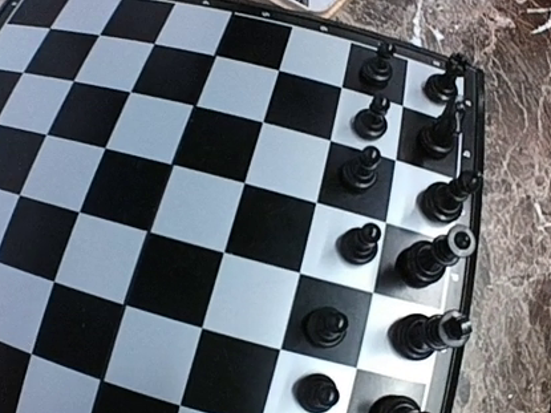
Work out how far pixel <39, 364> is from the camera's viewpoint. 15.8 cm
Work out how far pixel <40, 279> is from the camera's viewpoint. 17.0 cm
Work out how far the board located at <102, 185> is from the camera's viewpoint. 18.7 cm
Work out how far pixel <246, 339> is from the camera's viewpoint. 17.1 cm
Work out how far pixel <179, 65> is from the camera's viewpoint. 21.3 cm
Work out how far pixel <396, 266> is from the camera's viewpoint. 18.7 cm
